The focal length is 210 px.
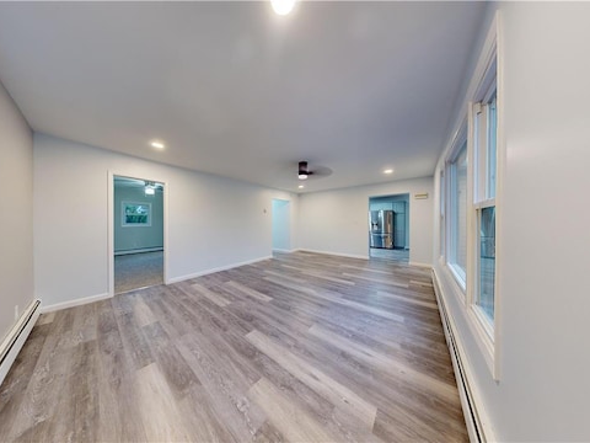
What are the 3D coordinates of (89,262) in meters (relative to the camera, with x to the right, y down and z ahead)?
(-2.98, 0.58, 2.60)

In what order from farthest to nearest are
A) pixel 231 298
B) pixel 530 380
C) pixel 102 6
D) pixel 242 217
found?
pixel 242 217, pixel 231 298, pixel 102 6, pixel 530 380

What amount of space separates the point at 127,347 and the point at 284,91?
2707 mm

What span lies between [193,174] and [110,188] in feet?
4.68

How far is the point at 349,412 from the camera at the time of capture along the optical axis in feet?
4.51

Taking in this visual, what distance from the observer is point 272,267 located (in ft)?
16.0

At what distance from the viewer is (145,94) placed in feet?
5.40

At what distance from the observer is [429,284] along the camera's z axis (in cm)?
413

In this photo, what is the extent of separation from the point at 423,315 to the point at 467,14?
2.79m

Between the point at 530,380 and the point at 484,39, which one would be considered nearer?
the point at 530,380

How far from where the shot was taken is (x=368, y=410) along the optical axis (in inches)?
55.4

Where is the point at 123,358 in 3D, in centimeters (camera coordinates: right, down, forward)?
(-151, 118, 162)

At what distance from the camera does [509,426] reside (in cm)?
94

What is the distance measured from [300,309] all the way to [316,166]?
2472mm

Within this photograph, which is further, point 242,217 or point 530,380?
point 242,217

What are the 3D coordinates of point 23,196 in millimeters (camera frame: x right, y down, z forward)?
(-2906, -268, 1842)

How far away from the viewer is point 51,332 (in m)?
1.86

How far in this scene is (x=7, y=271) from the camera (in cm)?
149

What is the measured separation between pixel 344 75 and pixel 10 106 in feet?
9.64

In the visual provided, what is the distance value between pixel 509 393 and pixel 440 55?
6.18 feet

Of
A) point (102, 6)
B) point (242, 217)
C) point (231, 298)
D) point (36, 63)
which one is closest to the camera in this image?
point (102, 6)

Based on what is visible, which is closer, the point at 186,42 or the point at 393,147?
the point at 186,42

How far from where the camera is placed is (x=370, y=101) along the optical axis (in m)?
2.05
